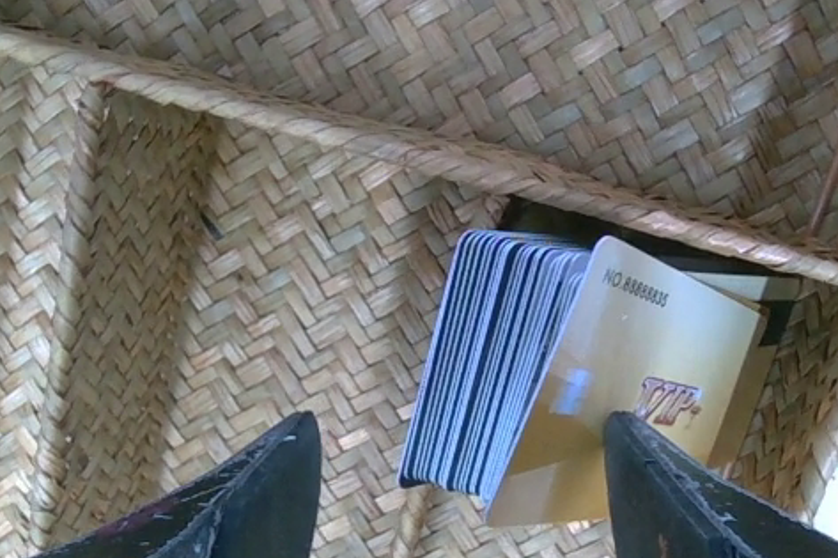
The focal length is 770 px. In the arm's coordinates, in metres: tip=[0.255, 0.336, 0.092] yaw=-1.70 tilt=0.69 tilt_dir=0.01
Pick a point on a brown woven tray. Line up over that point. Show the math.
Brown woven tray: pixel (218, 181)
Going straight down, the gripper lands at: (465, 419)
Offset right in the picture ≈ -0.079 m
Offset up in the picture ≈ 0.046 m
Picture right, in the arm's axes = (cos(yaw), sin(yaw)) = (cos(-1.70), sin(-1.70)) = (-0.129, -0.992)
Picture up, in the arm's axes = (-sin(yaw), cos(yaw)) = (0.992, -0.129)
Move = offset right × picture right + offset up × picture up = -0.079 × (-0.129, -0.992) + 0.046 × (0.992, -0.129) = (0.056, 0.072) m
Goal = tip + move = (0.255, 0.336) + (0.056, 0.072) = (0.311, 0.408) m
Distance to move = √(0.056² + 0.072²) = 0.091 m
Already lined up (within 0.02 m)? 0.091 ≥ 0.02, so no
